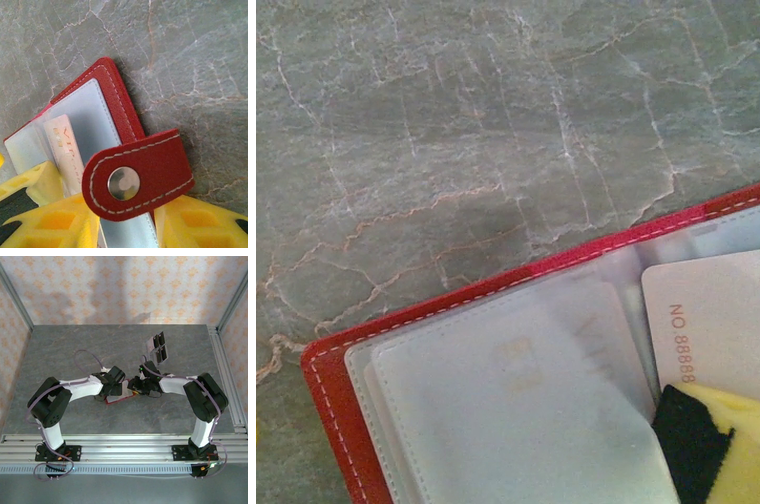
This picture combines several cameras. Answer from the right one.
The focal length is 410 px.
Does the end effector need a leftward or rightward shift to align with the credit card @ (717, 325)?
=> Right.
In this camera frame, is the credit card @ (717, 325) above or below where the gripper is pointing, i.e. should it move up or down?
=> Up.
